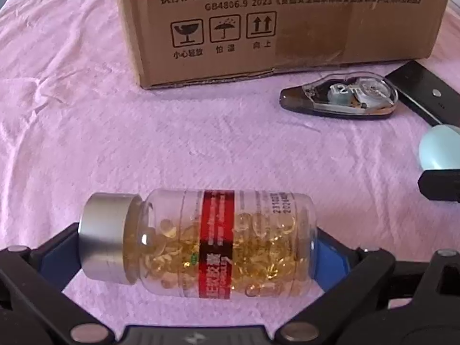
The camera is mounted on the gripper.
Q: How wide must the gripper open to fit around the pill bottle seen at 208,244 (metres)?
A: 0.040 m.
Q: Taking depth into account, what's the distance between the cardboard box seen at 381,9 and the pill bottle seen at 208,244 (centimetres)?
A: 20.3 cm.
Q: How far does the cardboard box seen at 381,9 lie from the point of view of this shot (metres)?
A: 0.214 m.
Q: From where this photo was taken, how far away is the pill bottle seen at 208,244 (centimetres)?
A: 11.9 cm.
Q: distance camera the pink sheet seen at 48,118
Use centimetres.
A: 22.9 cm.
